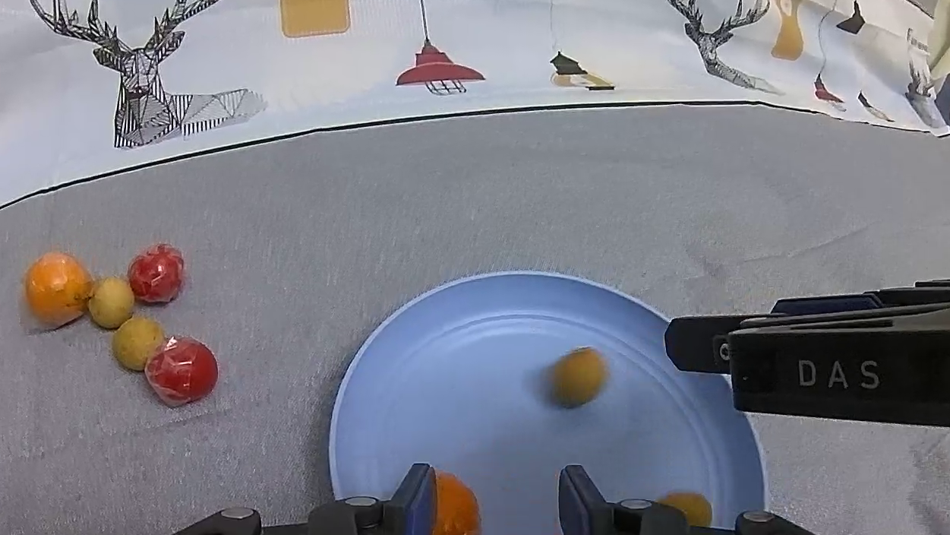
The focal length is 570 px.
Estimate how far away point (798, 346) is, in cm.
12.0
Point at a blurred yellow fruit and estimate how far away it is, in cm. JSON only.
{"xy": [576, 375], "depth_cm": 26.8}
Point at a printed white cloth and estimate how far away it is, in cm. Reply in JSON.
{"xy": [442, 9], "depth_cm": 45.7}
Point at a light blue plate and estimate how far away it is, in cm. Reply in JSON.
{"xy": [487, 351], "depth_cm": 28.4}
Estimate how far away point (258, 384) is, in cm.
25.1
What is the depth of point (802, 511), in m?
0.261
